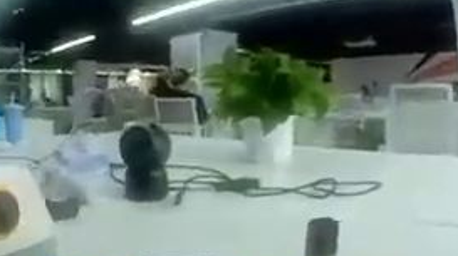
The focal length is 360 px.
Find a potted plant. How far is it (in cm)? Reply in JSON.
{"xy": [264, 87], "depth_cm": 87.8}
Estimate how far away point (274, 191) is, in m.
0.643
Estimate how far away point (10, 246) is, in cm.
15.6
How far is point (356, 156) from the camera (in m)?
0.940
